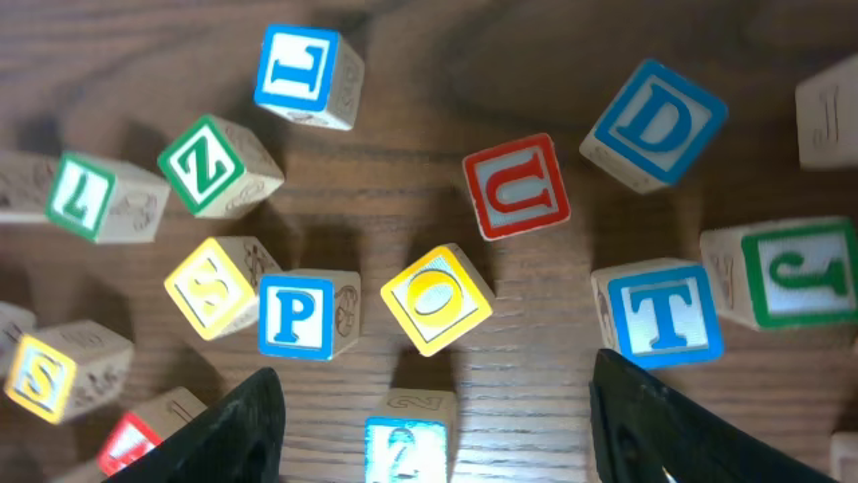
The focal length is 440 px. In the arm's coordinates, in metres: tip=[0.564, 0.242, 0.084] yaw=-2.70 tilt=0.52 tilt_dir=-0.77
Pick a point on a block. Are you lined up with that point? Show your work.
Block: pixel (660, 122)
Spot straight below the gripper: (466, 335)
Gap right in the image ≈ 0.064 m
Gap up in the image ≈ 0.075 m
Image right, in the arm's axes = (cos(yaw), sin(yaw)) = (cos(-2.70), sin(-2.70)) = (-0.904, -0.427)
Image up, in the arm's axes = (-sin(yaw), cos(yaw)) = (0.427, -0.904)
Move = gap right * image right + gap up * image up = 0.064 * (-0.904, -0.427) + 0.075 * (0.427, -0.904) = (-0.026, -0.095) m
Target = tip + move = (0.564, 0.242) + (-0.026, -0.095) = (0.538, 0.147) m
Distance to move = sqrt((-0.026)^2 + (-0.095)^2) = 0.098 m
Lined up (within 0.02 m)? 0.098 >= 0.02, so no
